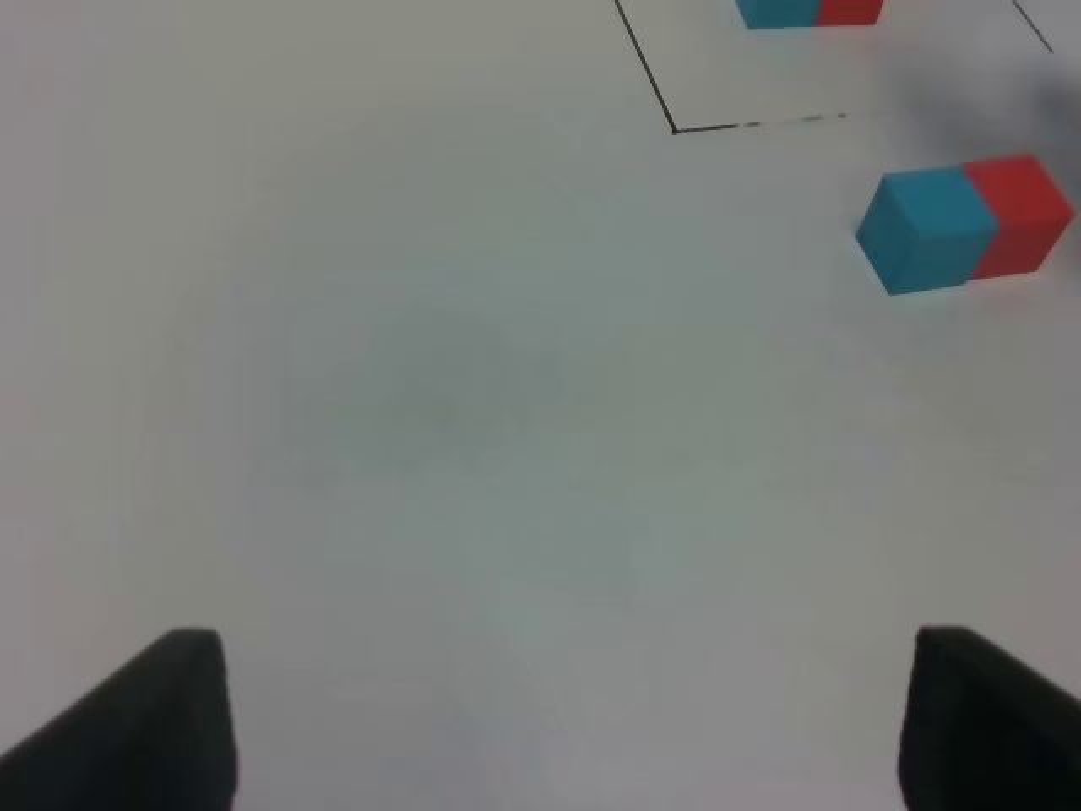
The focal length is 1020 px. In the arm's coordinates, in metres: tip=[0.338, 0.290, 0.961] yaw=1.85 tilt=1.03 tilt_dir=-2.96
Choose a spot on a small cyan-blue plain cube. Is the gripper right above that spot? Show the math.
Small cyan-blue plain cube: pixel (929, 227)
Where the gripper would land: below the image
Error right in the image ≈ 0.191 m
Error up in the image ≈ 0.272 m
Image right, in the arm's axes = (cos(yaw), sin(yaw)) = (cos(1.85), sin(1.85)) = (-0.276, 0.961)
Image up, in the arm's axes = (-sin(yaw), cos(yaw)) = (-0.961, -0.276)
Move = error right · image right + error up · image up = 0.191 · (-0.276, 0.961) + 0.272 · (-0.961, -0.276) = (-0.314, 0.108) m
New position = tip + move = (0.338, 0.290) + (-0.314, 0.108) = (0.024, 0.398) m
Distance to move = √((-0.314)² + 0.108²) = 0.332 m
Lined up (within 0.02 m)? 0.332 ≥ 0.02, so no
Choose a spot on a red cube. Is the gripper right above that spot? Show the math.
Red cube: pixel (1031, 210)
Where the gripper would land: below the image
Error right in the image ≈ 0.240 m
Error up in the image ≈ 0.284 m
Image right, in the arm's axes = (cos(yaw), sin(yaw)) = (cos(1.85), sin(1.85)) = (-0.276, 0.961)
Image up, in the arm's axes = (-sin(yaw), cos(yaw)) = (-0.961, -0.276)
Move = error right · image right + error up · image up = 0.240 · (-0.276, 0.961) + 0.284 · (-0.961, -0.276) = (-0.339, 0.152) m
New position = tip + move = (0.338, 0.290) + (-0.339, 0.152) = (-0.001, 0.442) m
Distance to move = √((-0.339)² + 0.152²) = 0.372 m
Lined up (within 0.02 m)? 0.372 ≥ 0.02, so no
